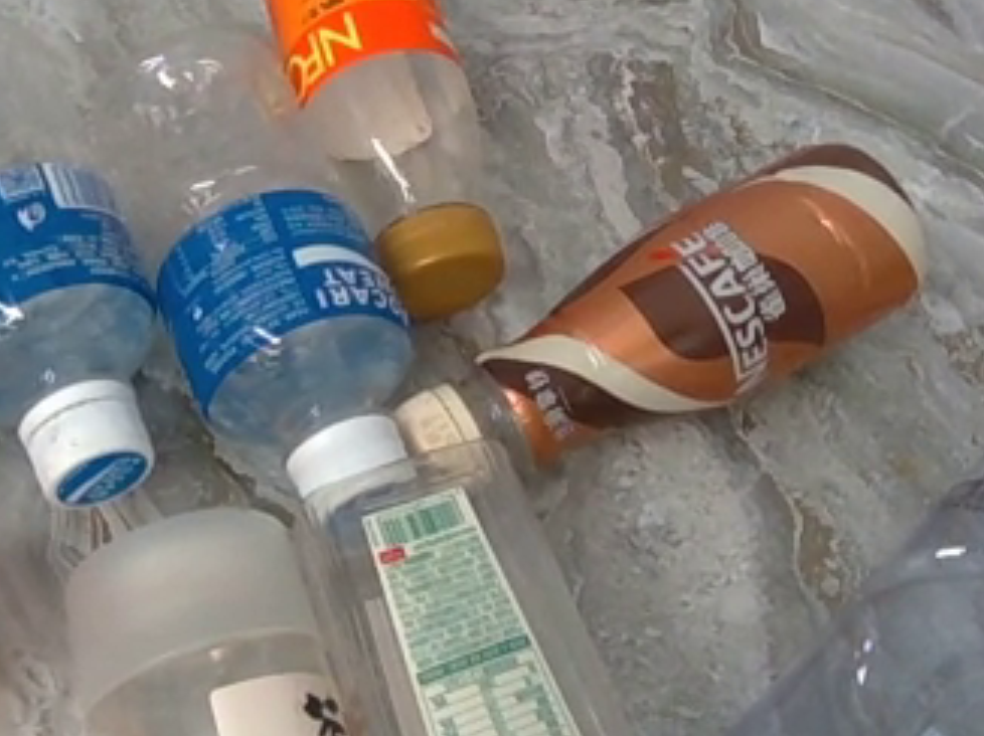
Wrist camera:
### Would it be wrong to say the gripper is to the right of the white cap located at 89,444 in the wrist camera image?
No

### In a Ken Burns effect going from the white cap located at 89,444 to the brown bottle located at 731,294, does the view drift right or left?
Right

### Cropping slivers off the image's upper edge, which object is lost sooner, the brown bottle located at 731,294 or the white cap located at 89,444?
The brown bottle

